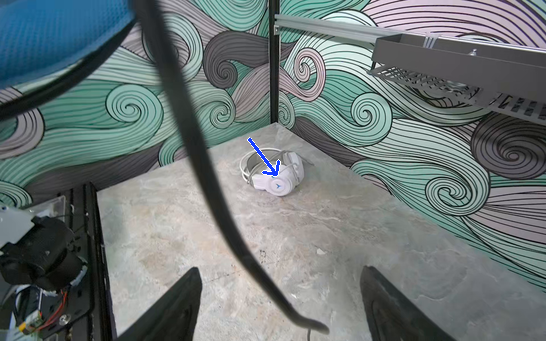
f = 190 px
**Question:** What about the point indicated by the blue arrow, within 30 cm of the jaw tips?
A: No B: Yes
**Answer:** A: No

